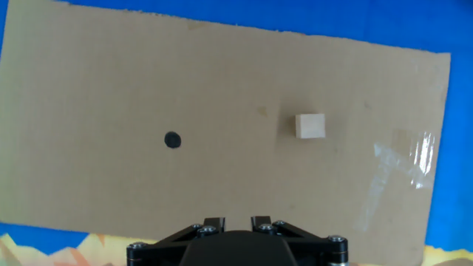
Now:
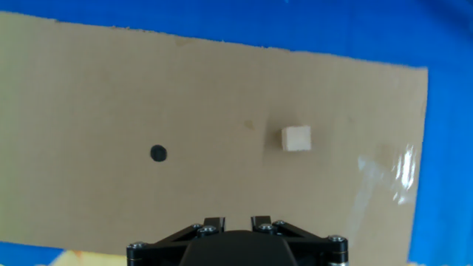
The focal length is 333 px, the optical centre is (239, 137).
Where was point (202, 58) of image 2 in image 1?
[224, 42]
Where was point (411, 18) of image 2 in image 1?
out of view
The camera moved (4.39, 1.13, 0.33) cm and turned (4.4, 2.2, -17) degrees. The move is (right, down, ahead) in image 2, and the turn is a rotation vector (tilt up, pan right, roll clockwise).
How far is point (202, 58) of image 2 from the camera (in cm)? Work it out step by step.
Match in image 1: (224, 42)
Lens distortion: small
Corrected for the turn = (224, 42) rotated by (-4.4, -2.2, 17) degrees = (236, 67)
Shift in x = 236 - 202 = 34 px
Pixels from centre = 236 - 239 = -3 px
Depth = (focal length * move right - pixels from centre * move ahead) / shift = (333 * 4.39 - (-3) * 0.33) / 34 = (1461.87 - (-0.99)) / 34 = 1462.86 / 34 = 43.0 cm
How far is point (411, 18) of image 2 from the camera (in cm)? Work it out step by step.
Match in image 1: out of view, so can't triangulate
Depth ~ 45.5 cm
